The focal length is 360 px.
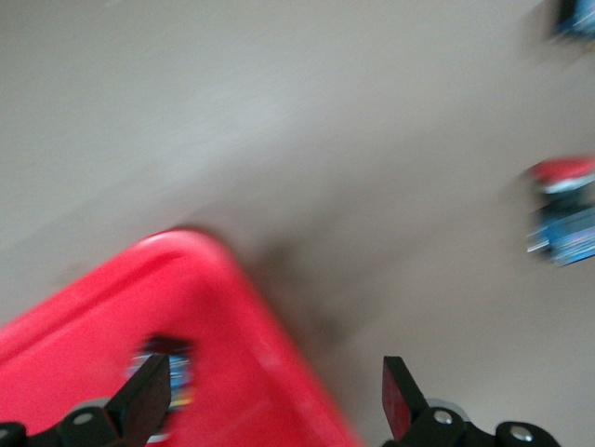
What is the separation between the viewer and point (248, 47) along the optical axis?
238 millimetres

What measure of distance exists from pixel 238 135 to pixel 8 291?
18.7cm

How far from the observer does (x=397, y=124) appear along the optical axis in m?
0.262

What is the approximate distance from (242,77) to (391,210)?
143 millimetres

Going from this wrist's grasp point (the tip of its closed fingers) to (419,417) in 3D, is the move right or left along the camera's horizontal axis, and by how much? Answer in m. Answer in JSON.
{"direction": "right", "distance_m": 0.046}

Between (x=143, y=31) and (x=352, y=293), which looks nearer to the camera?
(x=143, y=31)

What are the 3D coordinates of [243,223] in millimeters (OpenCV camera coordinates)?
(-41, -3, 257)

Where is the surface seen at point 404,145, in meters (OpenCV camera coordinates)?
(0.077, -0.060, 0.265)

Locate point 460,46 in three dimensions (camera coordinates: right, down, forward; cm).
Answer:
(11.6, -13.1, 25.9)

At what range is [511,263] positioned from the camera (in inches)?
11.63

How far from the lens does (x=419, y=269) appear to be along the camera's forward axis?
0.931 ft

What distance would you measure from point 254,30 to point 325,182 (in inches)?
4.40

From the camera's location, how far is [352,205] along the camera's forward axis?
26.7 cm

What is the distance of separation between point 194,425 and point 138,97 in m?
0.242

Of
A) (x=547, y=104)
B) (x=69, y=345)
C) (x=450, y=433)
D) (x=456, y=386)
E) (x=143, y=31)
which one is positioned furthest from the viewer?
(x=456, y=386)

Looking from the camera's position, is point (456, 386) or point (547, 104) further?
point (456, 386)

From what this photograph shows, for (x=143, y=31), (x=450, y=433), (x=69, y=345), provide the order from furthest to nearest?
(x=69, y=345), (x=143, y=31), (x=450, y=433)

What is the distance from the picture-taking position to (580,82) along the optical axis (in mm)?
278

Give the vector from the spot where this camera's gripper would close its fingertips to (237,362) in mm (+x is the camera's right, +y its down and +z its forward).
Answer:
(-37, 40, 108)

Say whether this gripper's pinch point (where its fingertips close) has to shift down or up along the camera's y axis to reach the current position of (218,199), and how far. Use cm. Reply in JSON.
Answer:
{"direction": "up", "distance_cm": 8.2}

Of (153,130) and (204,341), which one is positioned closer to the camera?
(153,130)

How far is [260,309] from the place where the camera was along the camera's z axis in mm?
241

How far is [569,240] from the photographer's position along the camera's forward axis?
0.270 metres

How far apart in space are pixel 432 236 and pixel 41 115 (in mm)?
284

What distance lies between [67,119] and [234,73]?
0.366 feet

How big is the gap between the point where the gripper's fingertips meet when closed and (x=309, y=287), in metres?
0.111

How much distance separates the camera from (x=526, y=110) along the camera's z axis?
0.901 ft
